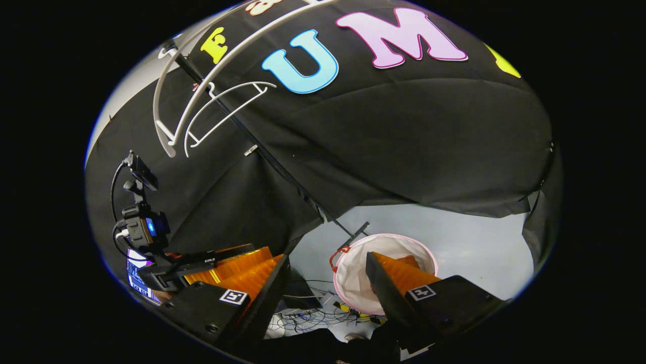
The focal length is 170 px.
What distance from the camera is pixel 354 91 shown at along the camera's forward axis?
463 mm

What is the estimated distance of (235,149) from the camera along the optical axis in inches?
31.35

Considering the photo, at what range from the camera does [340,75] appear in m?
0.423

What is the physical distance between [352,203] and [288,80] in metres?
1.042

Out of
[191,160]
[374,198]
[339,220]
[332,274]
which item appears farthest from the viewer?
[339,220]

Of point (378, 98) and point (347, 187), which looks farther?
point (347, 187)

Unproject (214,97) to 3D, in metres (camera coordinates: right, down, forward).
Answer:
(-0.297, -0.274, 0.297)

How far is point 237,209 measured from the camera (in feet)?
3.278

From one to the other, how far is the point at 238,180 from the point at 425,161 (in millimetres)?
1007

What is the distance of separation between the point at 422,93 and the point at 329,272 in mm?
1194

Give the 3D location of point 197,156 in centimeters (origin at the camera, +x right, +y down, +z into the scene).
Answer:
(-73.6, -19.6, 70.9)

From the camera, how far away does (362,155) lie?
0.717 metres

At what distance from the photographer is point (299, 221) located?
127.2cm

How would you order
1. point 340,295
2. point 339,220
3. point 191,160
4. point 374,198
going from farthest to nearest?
point 339,220 → point 374,198 → point 191,160 → point 340,295

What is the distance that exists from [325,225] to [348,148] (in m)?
0.879

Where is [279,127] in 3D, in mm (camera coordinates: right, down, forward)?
(-221, -330, 735)

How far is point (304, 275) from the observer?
1038 millimetres

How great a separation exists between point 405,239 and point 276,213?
91.0 centimetres

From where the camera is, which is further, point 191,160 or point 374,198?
point 374,198

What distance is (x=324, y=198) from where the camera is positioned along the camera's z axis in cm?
114.2

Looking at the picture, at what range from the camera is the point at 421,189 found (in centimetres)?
77.0

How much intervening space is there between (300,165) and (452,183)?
848 millimetres

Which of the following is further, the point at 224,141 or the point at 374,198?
the point at 374,198
